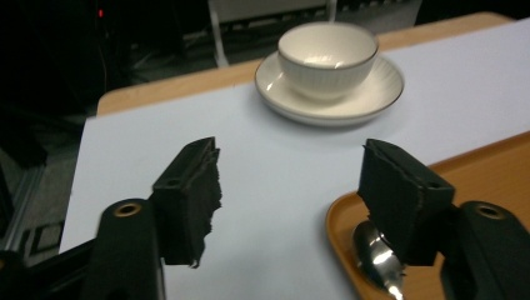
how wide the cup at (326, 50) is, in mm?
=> 99 millimetres
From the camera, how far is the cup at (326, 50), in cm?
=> 35.3 centimetres
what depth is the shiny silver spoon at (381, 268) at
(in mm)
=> 181 millimetres
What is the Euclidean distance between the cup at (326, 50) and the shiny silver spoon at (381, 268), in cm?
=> 27.1 centimetres
